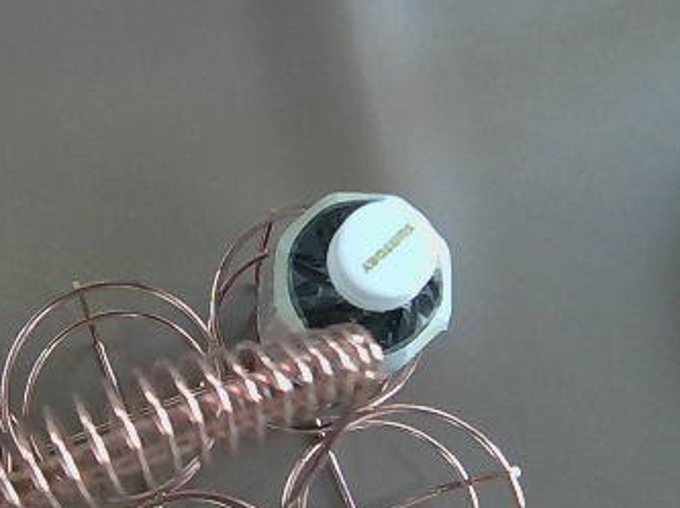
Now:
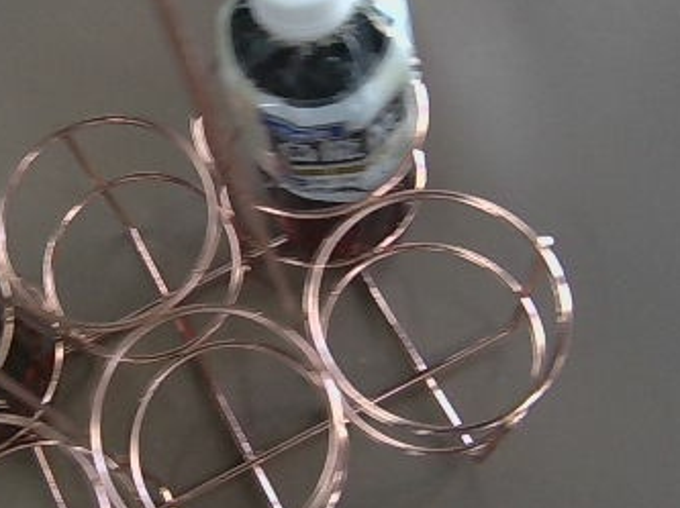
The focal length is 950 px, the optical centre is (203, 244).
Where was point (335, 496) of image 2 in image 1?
out of view
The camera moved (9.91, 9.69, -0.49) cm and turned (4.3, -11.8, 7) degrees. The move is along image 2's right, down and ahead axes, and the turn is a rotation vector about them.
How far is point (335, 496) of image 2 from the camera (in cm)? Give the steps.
Match in image 1: out of view, so can't triangulate
Depth by eye ≈ 42.1 cm
